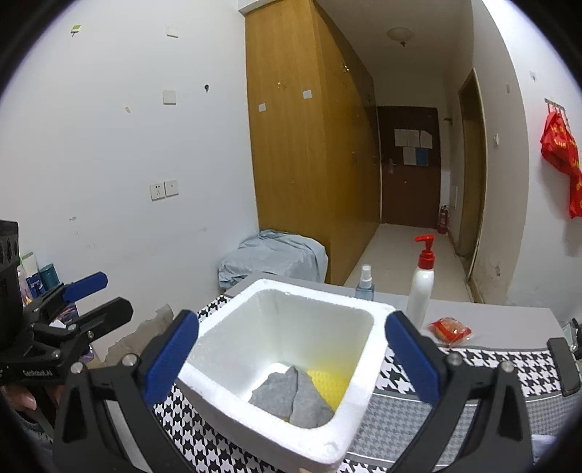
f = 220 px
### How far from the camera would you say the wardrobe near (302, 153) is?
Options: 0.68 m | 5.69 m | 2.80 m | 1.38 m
1.38 m

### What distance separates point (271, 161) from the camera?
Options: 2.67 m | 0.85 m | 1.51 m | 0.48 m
1.51 m

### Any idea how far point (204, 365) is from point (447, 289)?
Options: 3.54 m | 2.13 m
2.13 m

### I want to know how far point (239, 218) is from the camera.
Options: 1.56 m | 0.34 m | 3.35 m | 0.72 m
1.56 m

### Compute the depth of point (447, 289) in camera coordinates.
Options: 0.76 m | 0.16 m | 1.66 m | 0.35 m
1.66 m

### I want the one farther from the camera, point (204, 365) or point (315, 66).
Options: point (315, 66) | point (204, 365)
point (315, 66)

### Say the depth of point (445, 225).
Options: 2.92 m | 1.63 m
2.92 m

